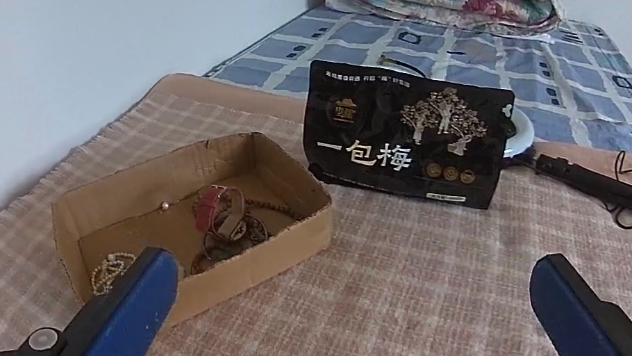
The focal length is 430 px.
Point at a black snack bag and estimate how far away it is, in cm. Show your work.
Position in the image: (386, 130)
Edge pixels: (305, 116), (503, 151)
Size in the image = sqrt((503 - 305)^2 + (151 - 116)^2) = 201 px
Actual size: about 23.6 cm
Distance from the camera = focal length * actual size / size in the image = 430 * 23.6 / 201 = 50.5 cm
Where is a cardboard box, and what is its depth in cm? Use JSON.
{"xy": [108, 215], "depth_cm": 41.9}
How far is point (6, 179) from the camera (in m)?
0.435
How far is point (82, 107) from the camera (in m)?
0.561
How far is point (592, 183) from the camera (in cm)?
52.1
